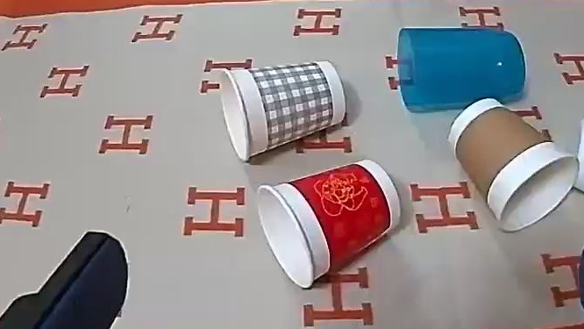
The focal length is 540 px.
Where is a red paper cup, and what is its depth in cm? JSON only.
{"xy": [332, 220], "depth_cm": 32.3}
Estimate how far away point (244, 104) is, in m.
0.39
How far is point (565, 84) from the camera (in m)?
0.49
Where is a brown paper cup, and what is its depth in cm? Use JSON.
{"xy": [512, 163], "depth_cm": 34.9}
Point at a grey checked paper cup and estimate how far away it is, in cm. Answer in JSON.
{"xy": [284, 106], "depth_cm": 39.9}
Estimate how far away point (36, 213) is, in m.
0.38
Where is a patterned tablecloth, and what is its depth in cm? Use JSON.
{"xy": [43, 159], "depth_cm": 42.4}
